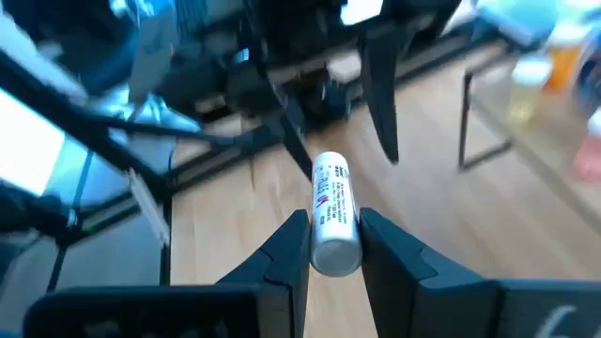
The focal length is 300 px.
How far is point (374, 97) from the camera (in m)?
0.206
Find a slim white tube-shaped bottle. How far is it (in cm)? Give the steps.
Pixel: (334, 215)
Edge pixels: (312, 214), (358, 214)
Apparent size = 358 - 312 = 46 px
Real size: about 1.6 cm
Distance from the camera = focal length * real size / apparent size = 300 * 1.6 / 46 = 10.4 cm
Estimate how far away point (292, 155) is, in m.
0.213
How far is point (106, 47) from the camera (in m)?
2.178
